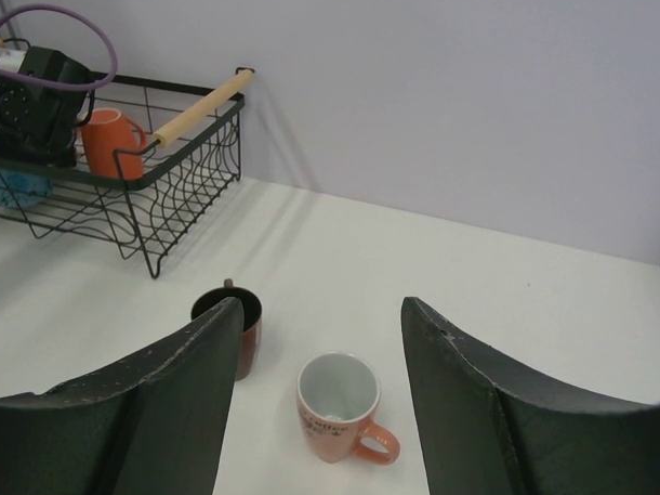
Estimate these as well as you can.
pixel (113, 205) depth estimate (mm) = 677
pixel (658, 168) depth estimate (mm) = 569
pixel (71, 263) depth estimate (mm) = 568
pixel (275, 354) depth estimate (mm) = 471
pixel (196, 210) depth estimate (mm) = 682
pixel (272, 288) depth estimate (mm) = 553
